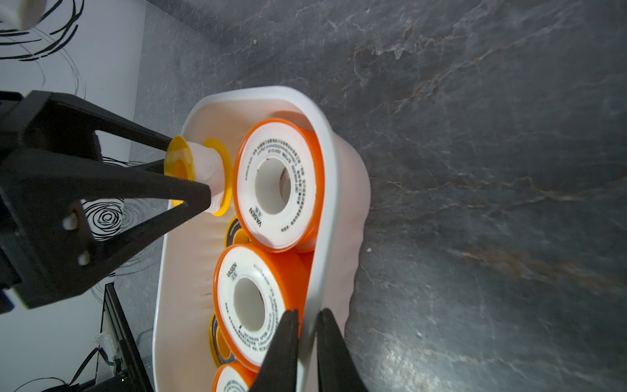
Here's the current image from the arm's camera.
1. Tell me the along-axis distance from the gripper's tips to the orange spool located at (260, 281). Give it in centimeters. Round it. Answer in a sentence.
The forward offset of the orange spool located at (260, 281) from the gripper's fingertips along the tool axis is 3 cm.
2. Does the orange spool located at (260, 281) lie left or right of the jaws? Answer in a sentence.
In this image, the orange spool located at (260, 281) sits on the gripper's left.
